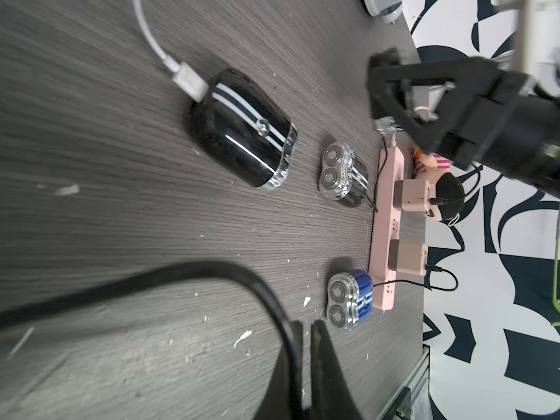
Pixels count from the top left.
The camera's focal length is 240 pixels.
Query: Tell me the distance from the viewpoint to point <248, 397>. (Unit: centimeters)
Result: 18.4cm
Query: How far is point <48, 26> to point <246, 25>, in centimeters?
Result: 11.6cm
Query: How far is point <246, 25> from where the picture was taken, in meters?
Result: 0.176m
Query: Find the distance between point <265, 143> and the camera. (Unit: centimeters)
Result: 14.6cm
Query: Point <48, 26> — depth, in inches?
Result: 4.1in
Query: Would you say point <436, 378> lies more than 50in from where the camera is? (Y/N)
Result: N
